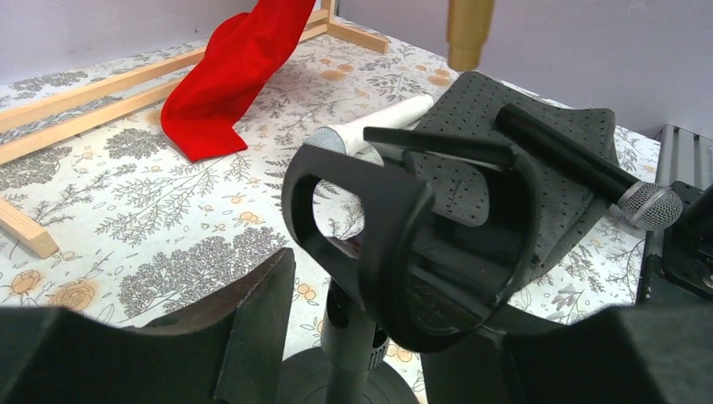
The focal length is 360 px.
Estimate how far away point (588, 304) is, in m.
0.315
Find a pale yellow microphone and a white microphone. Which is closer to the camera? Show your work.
Pale yellow microphone: at (467, 21), depth ≈ 25.3 cm
White microphone: at (337, 138), depth ≈ 36.9 cm
Compare the depths: 25.3 < 36.9
Closer to the camera: pale yellow microphone
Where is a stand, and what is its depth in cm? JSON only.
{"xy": [352, 379], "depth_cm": 14.1}
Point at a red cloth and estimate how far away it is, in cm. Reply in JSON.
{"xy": [253, 41], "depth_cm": 41.3}
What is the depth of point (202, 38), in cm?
65.3
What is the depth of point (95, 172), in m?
0.351
